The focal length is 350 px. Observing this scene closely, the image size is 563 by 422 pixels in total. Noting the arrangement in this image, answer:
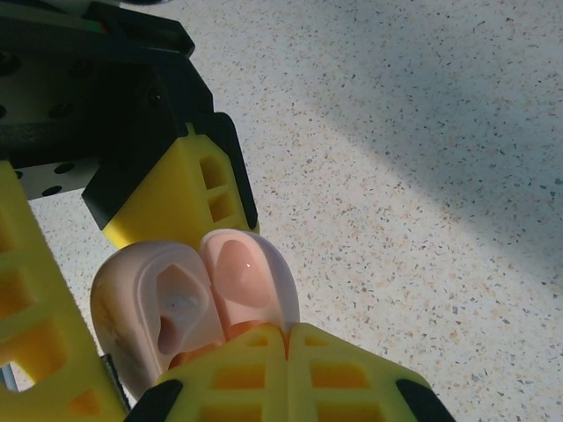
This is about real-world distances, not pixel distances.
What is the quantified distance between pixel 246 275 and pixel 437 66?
262 mm

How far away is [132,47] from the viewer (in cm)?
9.4

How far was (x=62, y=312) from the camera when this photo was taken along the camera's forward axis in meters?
0.068

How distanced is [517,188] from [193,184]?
22.1cm

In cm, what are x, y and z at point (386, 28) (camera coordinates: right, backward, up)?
(9.0, -29.8, 16.2)

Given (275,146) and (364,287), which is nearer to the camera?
(364,287)

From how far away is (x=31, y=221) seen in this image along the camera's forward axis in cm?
6.8

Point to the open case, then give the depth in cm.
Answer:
[176, 303], 8.4 cm

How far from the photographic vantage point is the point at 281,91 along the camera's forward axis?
319 millimetres

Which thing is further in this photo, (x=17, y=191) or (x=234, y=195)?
(x=234, y=195)

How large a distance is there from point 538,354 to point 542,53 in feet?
0.676

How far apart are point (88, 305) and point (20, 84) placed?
1.007ft

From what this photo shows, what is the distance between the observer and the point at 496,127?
24.2 cm

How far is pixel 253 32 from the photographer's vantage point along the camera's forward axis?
0.354 metres

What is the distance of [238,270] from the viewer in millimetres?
88

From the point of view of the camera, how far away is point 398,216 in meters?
0.249

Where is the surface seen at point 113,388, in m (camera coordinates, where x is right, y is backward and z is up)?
(-0.035, -0.071, -0.036)
